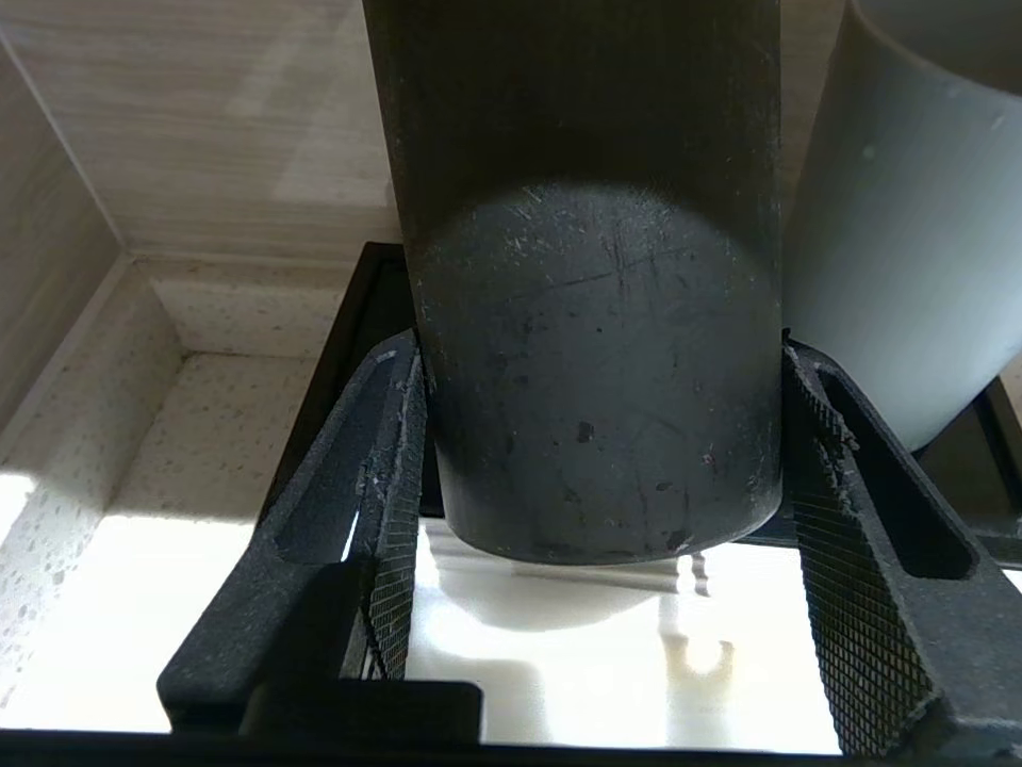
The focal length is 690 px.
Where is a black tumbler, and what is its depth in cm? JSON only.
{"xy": [580, 110], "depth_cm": 8.5}
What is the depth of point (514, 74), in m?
0.084
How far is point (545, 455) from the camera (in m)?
0.100
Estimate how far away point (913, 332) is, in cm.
15.9
